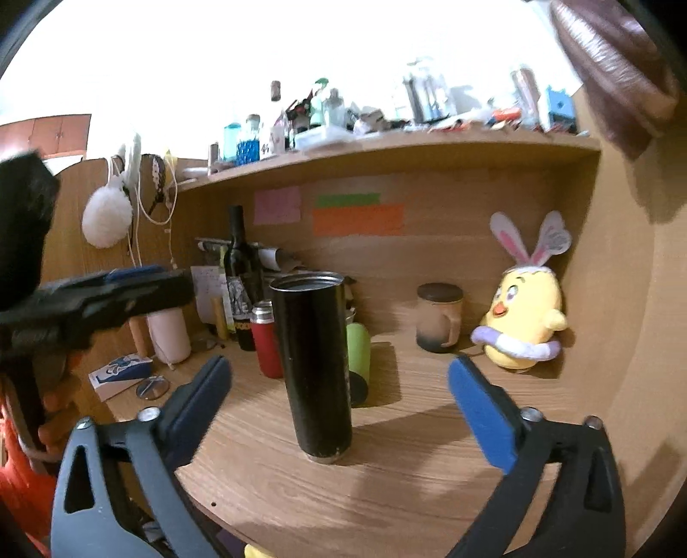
Do you think the surface at (544, 173) or the surface at (162, 295) is closer to the camera? Format: JSON
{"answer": "surface at (162, 295)"}
I want to know how far the surface at (545, 371) is from the camera. [cm] Format: JSON
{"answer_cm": 34.5}
Camera distance of the surface at (558, 245) (cm)? Format: JSON
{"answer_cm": 32.3}
For this image, determine the depth of the surface at (521, 294). [cm] Format: JSON
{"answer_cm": 34.1}
Relative to the camera, is the surface at (174, 326) nearer than the surface at (167, 134)? Format: JSON
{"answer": true}
